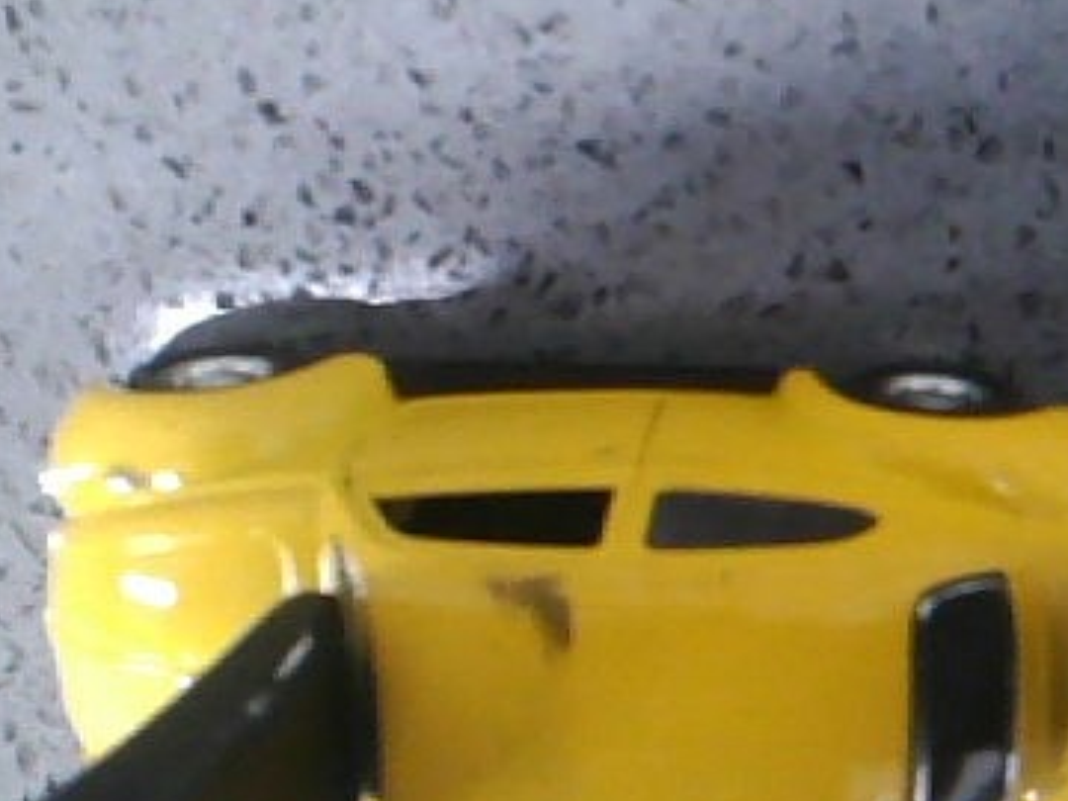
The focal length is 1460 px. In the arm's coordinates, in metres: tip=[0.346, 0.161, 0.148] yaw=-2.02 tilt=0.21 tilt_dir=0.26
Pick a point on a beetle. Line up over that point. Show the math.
Beetle: pixel (668, 722)
Where the gripper would land: (752, 687)
Offset right in the picture: about -0.005 m
Offset up in the picture: about 0.001 m
Picture right, in the arm's axes = (cos(yaw), sin(yaw)) = (cos(-2.02), sin(-2.02)) = (-0.434, -0.901)
Picture up, in the arm's axes = (-sin(yaw), cos(yaw)) = (0.901, -0.434)
Move = offset right * picture right + offset up * picture up = -0.005 * (-0.434, -0.901) + 0.001 * (0.901, -0.434) = (0.003, 0.004) m
Target = tip + move = (0.346, 0.161) + (0.003, 0.004) = (0.349, 0.165) m
Length of the move = sqrt(0.003^2 + 0.004^2) = 0.005 m
Lined up before the move (within 0.02 m)? 0.005 < 0.02, so yes
